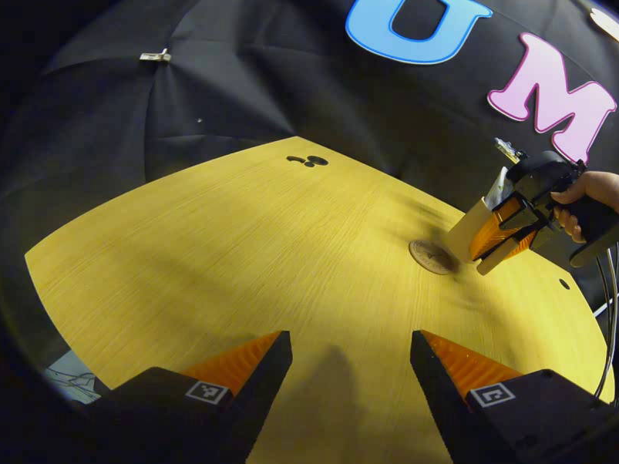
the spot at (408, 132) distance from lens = 0.50 m.
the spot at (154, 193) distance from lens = 0.29 m.
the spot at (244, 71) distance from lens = 0.48 m.
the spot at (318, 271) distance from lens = 0.26 m.
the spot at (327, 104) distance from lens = 0.52 m.
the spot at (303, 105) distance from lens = 0.54 m.
